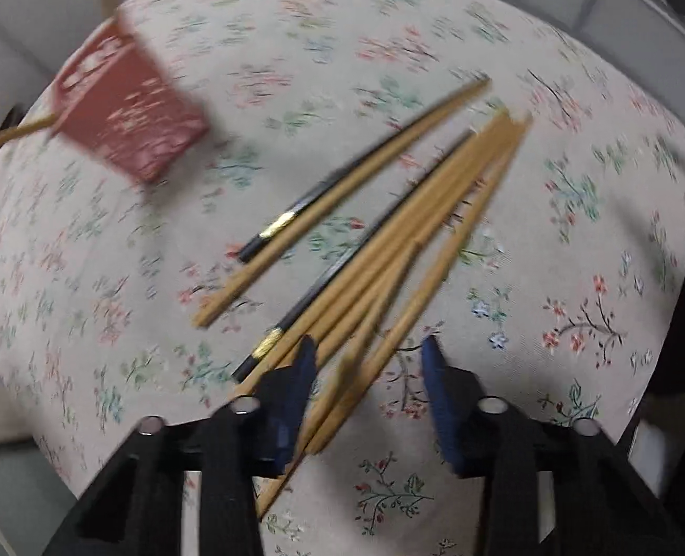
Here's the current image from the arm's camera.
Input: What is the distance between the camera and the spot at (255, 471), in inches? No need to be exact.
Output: About 3 inches
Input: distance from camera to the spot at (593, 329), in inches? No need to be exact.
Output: About 5 inches
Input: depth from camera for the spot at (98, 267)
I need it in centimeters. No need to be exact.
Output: About 20 centimeters
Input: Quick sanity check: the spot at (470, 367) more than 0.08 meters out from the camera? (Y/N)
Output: Y
